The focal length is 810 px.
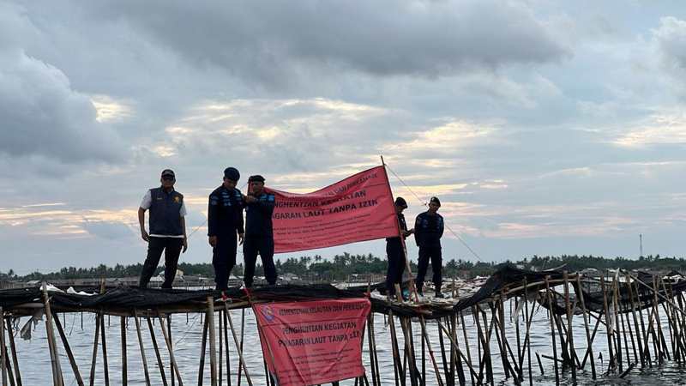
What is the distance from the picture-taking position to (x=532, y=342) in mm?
34281

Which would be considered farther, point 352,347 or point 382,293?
point 382,293

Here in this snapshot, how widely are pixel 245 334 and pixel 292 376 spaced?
109 feet

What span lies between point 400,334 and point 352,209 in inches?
1017

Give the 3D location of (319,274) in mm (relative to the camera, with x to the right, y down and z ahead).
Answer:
(-2194, 7540, 75750)

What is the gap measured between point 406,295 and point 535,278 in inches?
128

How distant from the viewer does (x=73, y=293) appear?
11766 millimetres

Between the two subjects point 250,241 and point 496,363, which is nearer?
point 250,241

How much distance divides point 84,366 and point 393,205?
17902mm

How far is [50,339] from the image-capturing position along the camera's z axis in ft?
37.0

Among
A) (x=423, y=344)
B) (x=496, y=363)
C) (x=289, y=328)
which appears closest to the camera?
(x=289, y=328)

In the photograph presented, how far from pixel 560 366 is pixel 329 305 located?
12915mm

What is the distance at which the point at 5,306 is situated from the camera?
36.9 feet

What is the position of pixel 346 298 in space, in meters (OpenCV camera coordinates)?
(0.06, 1.76, 13.50)

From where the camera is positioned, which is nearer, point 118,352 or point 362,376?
point 362,376

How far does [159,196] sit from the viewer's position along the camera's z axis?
13.2 m

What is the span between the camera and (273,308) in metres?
12.8

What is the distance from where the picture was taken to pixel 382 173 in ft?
50.3

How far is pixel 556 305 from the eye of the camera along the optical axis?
18.3 metres

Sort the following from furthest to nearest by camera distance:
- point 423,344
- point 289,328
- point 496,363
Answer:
point 496,363
point 423,344
point 289,328

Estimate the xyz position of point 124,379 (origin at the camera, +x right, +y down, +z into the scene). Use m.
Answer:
(-3.47, 2.96, 12.94)

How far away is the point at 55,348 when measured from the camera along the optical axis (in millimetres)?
11234

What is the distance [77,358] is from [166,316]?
20.5 meters
